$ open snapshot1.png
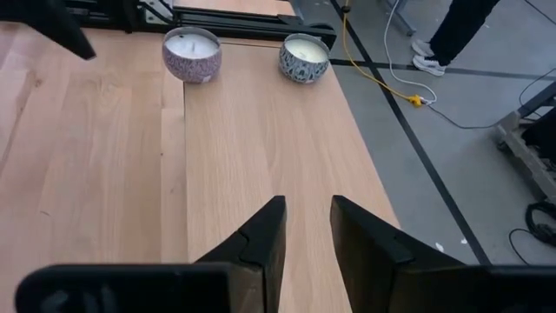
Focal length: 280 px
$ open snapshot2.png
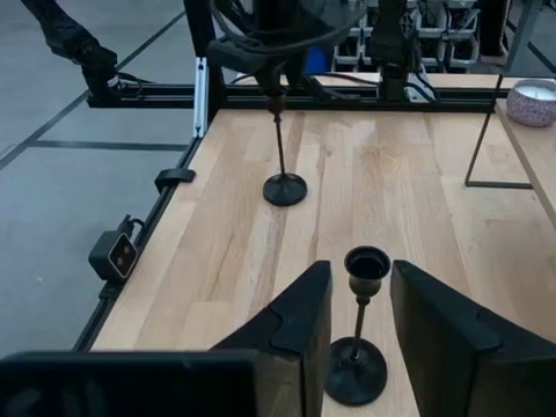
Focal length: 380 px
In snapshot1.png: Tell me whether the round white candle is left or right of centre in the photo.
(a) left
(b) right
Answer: (a)
